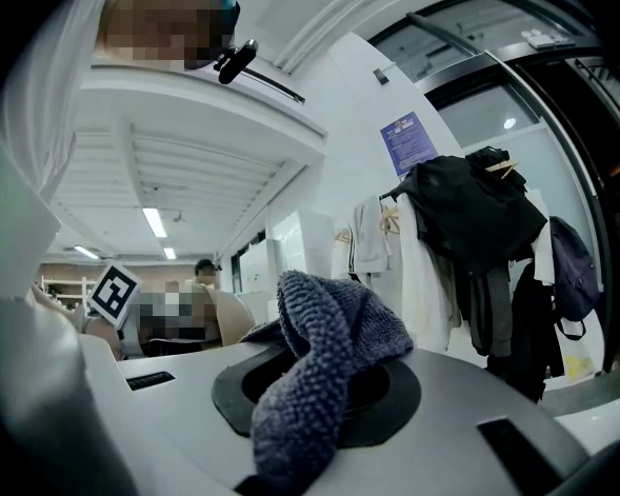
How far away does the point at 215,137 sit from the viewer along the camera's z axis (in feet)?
4.247

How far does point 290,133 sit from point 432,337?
5.577 feet

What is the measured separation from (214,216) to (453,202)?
330.6 cm

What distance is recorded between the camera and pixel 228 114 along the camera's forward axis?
3.012ft

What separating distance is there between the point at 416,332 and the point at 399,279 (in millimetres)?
488

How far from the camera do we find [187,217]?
2545 millimetres

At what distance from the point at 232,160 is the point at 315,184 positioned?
3.441 feet

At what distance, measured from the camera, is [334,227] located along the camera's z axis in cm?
135.3

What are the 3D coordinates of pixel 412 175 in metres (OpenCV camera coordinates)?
(0.477, -0.348, 0.631)

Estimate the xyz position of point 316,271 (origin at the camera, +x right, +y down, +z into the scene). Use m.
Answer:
(0.045, 0.167, 1.135)

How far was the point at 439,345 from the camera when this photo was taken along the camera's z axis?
461 millimetres

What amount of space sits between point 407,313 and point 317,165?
156.1 centimetres

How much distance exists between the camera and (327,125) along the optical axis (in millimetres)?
1466

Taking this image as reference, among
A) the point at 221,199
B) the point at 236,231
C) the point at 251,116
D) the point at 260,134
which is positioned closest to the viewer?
the point at 251,116

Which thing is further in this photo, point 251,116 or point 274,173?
point 274,173

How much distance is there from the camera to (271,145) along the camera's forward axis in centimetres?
131.2

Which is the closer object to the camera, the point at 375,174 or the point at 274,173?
the point at 375,174

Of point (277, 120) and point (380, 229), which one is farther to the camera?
point (277, 120)

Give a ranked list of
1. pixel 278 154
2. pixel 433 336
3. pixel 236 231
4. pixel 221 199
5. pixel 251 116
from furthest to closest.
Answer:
pixel 236 231
pixel 221 199
pixel 278 154
pixel 251 116
pixel 433 336

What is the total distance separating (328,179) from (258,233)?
2178 millimetres

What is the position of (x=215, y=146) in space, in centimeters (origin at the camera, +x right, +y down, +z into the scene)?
(-102.0, -107.7, 141.2)

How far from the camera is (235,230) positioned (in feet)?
10.759

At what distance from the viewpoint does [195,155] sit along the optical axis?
142.8cm
